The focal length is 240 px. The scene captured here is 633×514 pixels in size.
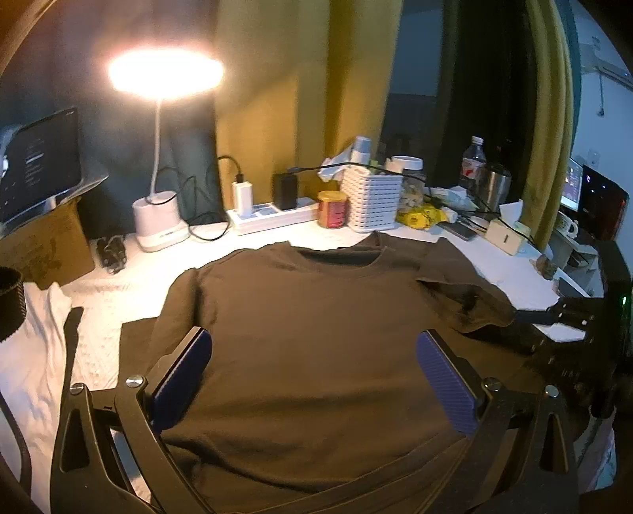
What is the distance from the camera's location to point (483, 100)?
2.251 ft

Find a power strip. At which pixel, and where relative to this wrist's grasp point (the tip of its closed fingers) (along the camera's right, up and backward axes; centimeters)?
(273, 215), offset (-7.7, 12.0, -31.2)

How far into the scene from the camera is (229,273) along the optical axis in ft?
1.044

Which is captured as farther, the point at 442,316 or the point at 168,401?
the point at 442,316

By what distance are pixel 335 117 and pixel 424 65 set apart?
2.172ft

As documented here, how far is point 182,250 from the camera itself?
36.8 cm

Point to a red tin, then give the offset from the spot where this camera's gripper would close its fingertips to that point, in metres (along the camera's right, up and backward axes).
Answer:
(333, 203), offset (0.035, 0.142, -0.313)

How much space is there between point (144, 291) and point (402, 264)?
37.8 centimetres

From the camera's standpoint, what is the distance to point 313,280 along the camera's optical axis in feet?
1.064

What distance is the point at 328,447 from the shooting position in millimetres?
150

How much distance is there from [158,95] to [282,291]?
0.328 meters

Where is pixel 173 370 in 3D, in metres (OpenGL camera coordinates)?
(-0.052, -0.040, -0.072)

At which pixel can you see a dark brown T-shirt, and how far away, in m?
(316, 348), 0.233 m

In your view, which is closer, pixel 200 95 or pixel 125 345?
pixel 125 345

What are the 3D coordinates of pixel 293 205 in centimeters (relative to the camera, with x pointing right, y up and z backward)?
(-4.3, 11.1, -46.7)

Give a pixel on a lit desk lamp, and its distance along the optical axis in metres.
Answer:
(160, 213), 0.369 metres

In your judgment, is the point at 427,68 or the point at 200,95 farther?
the point at 427,68

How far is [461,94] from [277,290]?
1103mm

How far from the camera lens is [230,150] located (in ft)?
1.290

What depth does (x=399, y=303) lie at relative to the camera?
0.295 metres

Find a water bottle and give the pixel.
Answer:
(472,164)

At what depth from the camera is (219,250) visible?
14.91 inches

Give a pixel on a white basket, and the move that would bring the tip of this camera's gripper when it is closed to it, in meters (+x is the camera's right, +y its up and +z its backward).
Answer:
(374, 201), offset (0.109, 0.145, -0.299)
